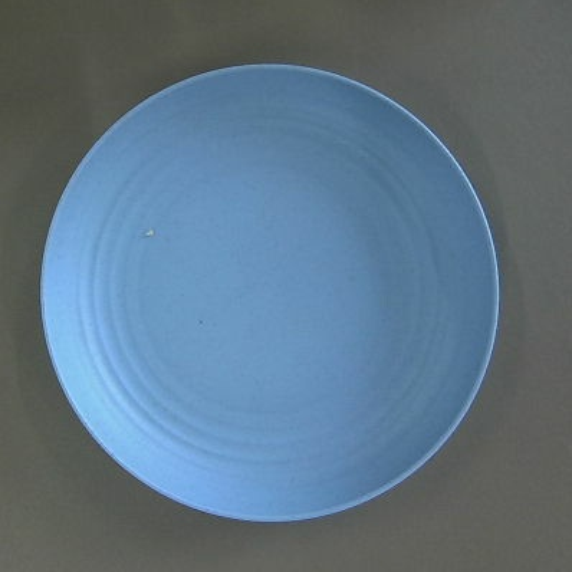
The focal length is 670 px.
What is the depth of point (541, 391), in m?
0.35
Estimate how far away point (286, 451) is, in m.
0.34
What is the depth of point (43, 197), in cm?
36.9
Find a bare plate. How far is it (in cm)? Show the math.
Pixel: (269, 292)
Opposite edges: (40, 293), (499, 293)
Apparent size = 499 - 40 = 459 px
True size ~ 23.0 cm
Distance = focal length * true size / apparent size = 670 * 23.0 / 459 = 33.6 cm
